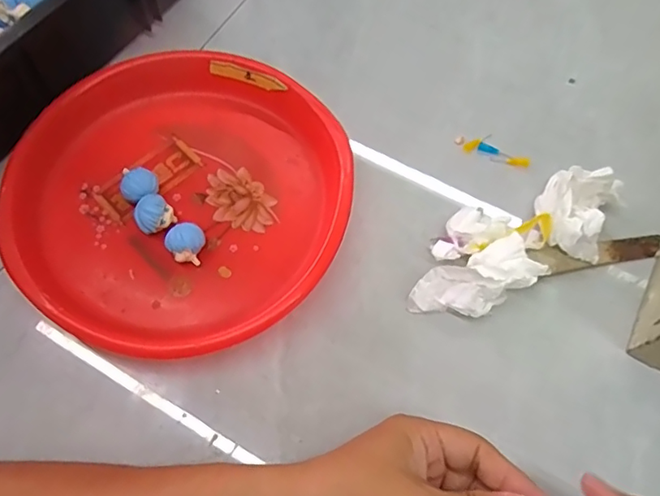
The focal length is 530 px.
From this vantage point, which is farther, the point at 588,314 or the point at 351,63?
the point at 351,63

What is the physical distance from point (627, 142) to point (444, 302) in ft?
0.739

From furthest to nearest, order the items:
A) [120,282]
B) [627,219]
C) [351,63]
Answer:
[351,63] > [627,219] > [120,282]

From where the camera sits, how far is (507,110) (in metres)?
0.475

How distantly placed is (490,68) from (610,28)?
13.2 centimetres

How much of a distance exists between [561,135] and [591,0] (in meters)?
0.173

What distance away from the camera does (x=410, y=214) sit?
42.2 cm

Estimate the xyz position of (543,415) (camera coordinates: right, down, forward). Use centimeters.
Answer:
(14.1, 11.1, 36.0)

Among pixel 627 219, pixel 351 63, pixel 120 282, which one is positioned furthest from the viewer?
pixel 351 63

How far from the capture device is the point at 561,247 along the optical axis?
402mm

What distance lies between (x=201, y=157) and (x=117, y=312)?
0.480 feet

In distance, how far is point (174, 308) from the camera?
37.8 centimetres

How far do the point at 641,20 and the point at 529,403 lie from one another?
396 mm

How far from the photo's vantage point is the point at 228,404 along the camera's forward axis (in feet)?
1.166

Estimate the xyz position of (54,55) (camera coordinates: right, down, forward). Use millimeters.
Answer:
(-213, -149, 401)

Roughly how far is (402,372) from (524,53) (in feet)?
1.065

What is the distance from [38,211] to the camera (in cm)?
39.1

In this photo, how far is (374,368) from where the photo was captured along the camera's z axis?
1.219 ft

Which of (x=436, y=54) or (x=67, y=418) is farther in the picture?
(x=436, y=54)

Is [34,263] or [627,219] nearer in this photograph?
[34,263]

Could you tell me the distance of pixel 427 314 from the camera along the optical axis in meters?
0.387

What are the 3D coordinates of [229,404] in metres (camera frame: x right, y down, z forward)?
(-0.068, 0.105, 0.355)

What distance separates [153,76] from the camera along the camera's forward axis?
0.439 metres
